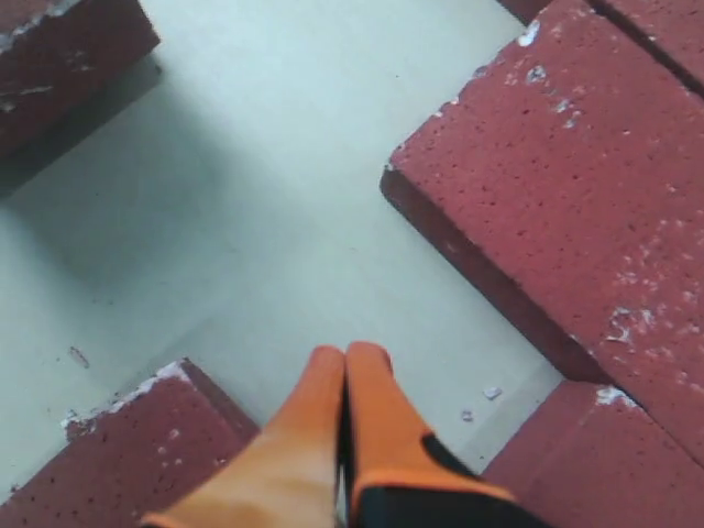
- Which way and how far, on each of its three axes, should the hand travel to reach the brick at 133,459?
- left: 7.9 cm / down: 7.4 cm / forward: 6.0 cm
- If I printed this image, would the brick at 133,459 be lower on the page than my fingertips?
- yes
